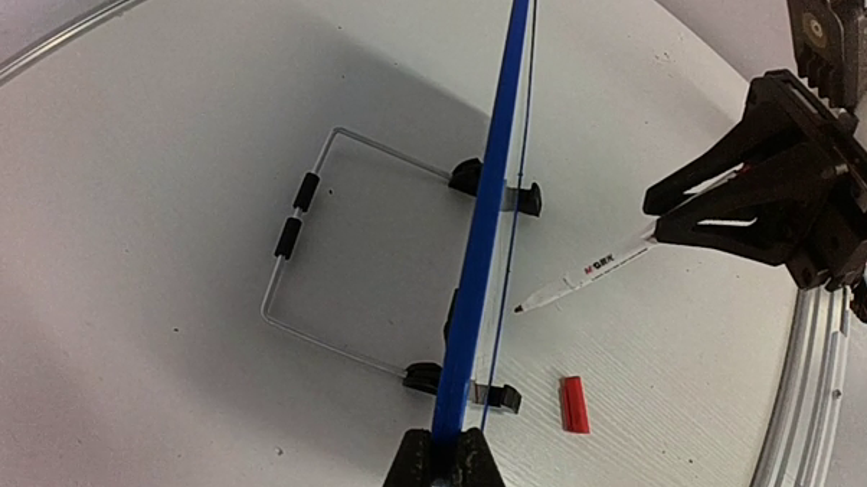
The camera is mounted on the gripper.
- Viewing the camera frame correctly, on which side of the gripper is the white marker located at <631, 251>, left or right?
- Right
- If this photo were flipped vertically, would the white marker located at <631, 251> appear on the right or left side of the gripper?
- Right
